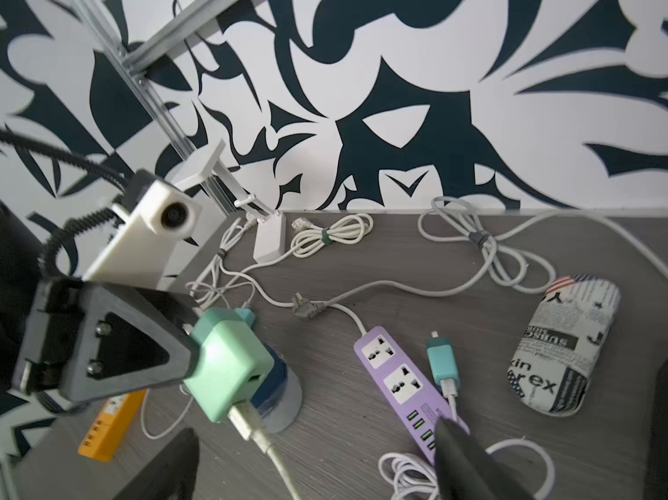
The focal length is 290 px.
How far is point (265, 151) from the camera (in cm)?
70.5
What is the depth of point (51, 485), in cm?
50.9
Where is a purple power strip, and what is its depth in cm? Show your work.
Pixel: (412, 394)
Endpoints: (391, 404), (427, 378)
Size in the image = √((427 − 391)² + (404 − 378)²) = 44 px
Actual size ≈ 4.8 cm
Distance from the camera = focal length × actual size ÷ size in the image = 290 × 4.8 ÷ 44 = 31.6 cm
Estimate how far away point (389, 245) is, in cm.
54.1
